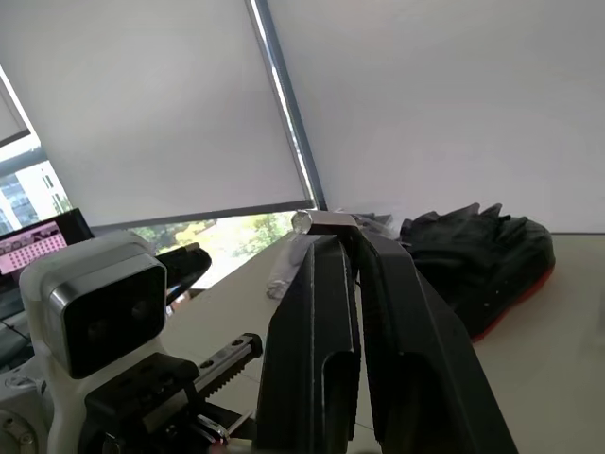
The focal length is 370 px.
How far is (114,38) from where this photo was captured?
1.075m

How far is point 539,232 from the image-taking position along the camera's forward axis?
47.5 centimetres

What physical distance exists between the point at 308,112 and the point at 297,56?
124 mm

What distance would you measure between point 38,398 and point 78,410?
4.6cm

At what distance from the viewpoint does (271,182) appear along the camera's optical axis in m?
1.016

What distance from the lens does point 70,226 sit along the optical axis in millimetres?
1240

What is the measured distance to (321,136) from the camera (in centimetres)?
89.1

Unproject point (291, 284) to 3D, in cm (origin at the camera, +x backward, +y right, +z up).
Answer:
(-7.6, -0.2, -1.2)

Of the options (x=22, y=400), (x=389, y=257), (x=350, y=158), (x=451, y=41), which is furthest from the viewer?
(x=350, y=158)

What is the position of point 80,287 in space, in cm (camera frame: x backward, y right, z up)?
(-12.5, -7.4, -2.1)

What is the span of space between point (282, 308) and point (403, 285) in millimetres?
23

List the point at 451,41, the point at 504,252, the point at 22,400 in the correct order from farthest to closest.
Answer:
the point at 451,41 → the point at 504,252 → the point at 22,400

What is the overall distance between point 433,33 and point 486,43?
90 mm

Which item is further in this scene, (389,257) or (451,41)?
(451,41)

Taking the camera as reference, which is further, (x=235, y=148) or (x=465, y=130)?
(x=235, y=148)

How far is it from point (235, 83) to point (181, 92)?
0.192 meters

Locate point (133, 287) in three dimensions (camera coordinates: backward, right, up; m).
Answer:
(-0.139, -0.062, -0.023)

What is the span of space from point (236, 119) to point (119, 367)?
90.1cm

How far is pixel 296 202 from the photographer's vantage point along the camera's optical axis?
100.0 cm

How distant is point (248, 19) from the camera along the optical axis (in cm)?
85.2

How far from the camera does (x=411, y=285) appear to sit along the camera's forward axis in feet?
0.235

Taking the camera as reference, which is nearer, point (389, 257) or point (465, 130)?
point (389, 257)

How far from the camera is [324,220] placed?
0.096 m
